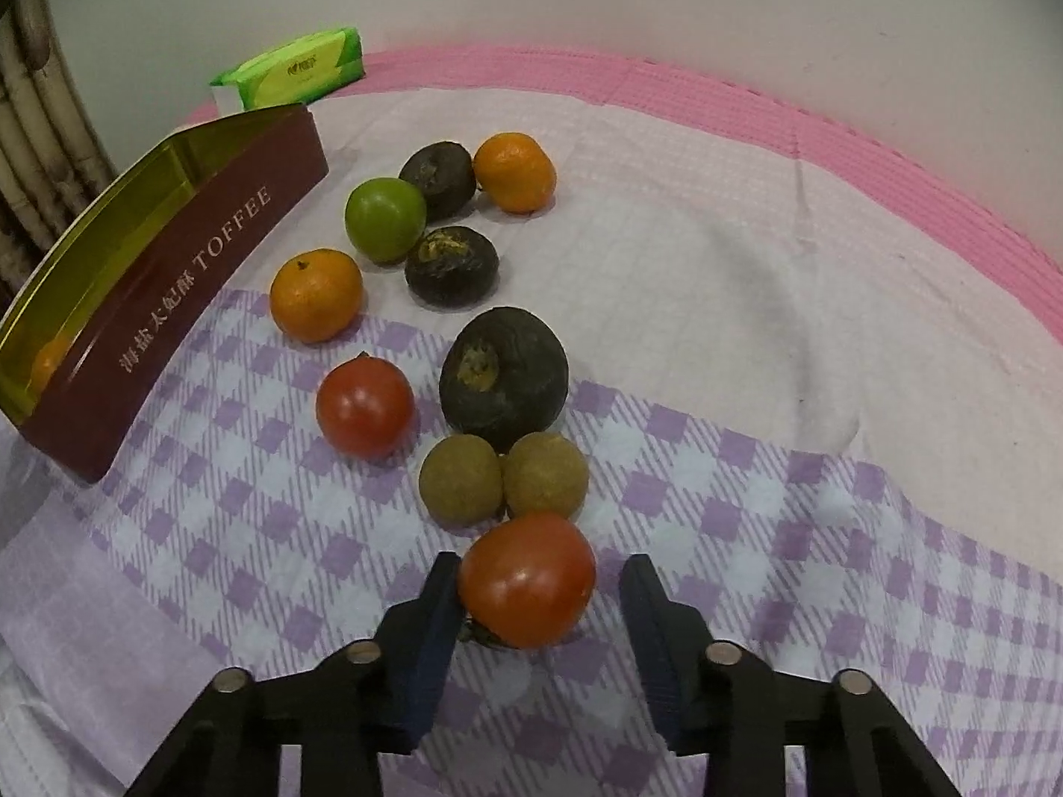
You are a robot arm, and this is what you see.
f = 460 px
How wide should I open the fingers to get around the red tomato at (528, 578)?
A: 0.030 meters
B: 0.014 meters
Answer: A
